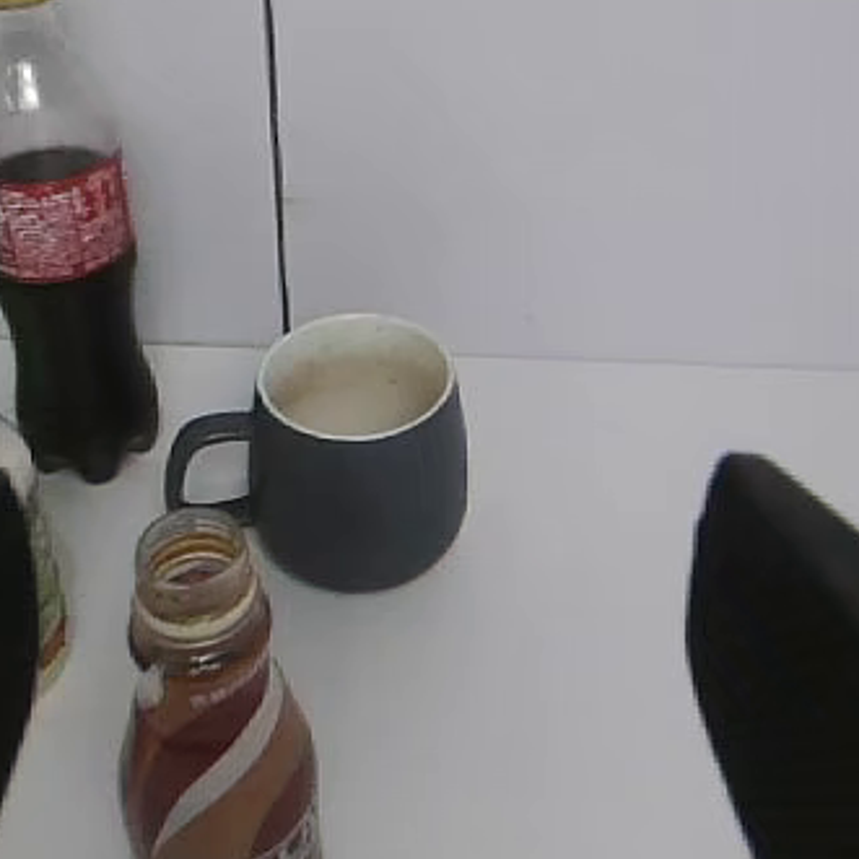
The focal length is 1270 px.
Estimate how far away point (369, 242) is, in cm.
59.4
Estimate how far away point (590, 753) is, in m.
0.441
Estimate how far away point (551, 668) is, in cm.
46.9
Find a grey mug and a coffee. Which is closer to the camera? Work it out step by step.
Grey mug: pixel (351, 450), depth ≈ 45.1 cm
Coffee: pixel (221, 748), depth ≈ 33.0 cm
Compare the depths: 33.0 < 45.1
Closer to the camera: coffee
